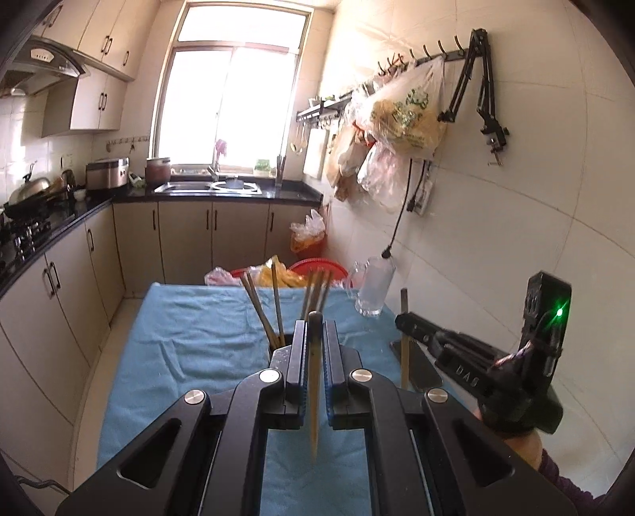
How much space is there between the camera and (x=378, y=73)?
848mm

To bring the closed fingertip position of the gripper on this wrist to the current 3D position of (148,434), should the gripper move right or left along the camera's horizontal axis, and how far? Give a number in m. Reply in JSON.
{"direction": "left", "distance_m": 0.048}

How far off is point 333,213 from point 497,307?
1.062m

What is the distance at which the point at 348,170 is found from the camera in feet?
3.365

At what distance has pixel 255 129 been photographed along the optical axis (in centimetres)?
177.5

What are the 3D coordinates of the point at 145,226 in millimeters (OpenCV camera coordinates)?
(-1096, -247, 1283)

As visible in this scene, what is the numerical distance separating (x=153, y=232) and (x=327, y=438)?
154.4 cm

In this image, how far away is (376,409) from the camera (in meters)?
0.064

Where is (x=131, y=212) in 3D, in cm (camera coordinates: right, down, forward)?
(-117.8, -33.1, 120.8)

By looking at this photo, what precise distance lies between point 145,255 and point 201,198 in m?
0.575

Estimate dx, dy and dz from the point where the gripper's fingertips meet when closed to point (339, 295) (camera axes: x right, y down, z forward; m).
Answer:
(0.072, 0.060, 0.617)

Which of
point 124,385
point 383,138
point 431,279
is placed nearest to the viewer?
point 124,385

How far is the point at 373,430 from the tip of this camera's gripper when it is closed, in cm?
7.7

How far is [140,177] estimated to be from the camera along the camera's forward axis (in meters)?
1.529

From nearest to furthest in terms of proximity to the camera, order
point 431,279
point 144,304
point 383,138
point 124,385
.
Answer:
point 124,385, point 144,304, point 383,138, point 431,279

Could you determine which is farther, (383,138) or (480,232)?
(383,138)

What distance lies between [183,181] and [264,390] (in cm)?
196.1

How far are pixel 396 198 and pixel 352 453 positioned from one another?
2.496ft

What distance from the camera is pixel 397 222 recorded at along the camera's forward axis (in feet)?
2.729

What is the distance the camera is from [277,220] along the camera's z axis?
1.555 meters

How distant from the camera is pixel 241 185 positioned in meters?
1.578

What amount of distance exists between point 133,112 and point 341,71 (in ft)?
5.430

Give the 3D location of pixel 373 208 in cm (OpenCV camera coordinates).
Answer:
(24.6, -24.1, 100.8)

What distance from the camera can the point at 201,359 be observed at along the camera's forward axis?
0.422 metres

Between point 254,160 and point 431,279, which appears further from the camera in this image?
point 254,160

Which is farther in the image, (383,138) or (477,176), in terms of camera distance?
(383,138)

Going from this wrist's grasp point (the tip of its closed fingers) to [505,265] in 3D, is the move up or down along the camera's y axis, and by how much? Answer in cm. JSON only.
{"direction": "up", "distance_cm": 3.2}
